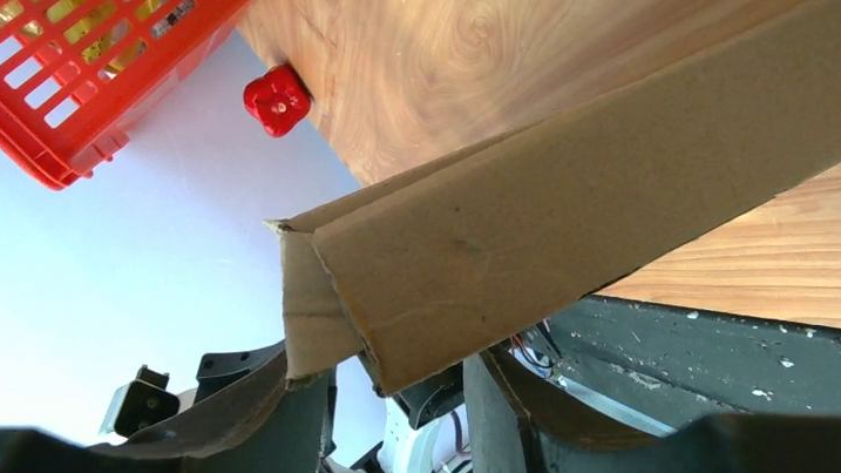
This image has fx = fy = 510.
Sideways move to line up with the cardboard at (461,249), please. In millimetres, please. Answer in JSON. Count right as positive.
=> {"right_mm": 18}
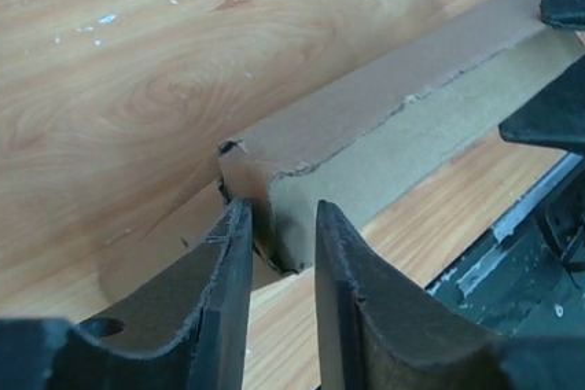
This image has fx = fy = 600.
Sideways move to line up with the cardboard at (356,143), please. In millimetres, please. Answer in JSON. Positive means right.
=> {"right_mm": 20}
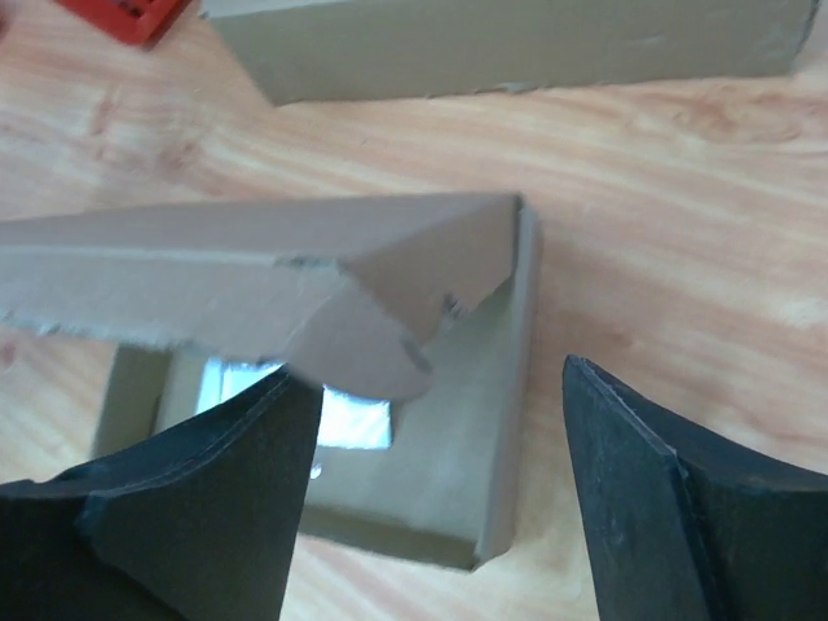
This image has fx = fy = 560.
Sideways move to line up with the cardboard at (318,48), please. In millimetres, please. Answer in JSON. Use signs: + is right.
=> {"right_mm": -53}
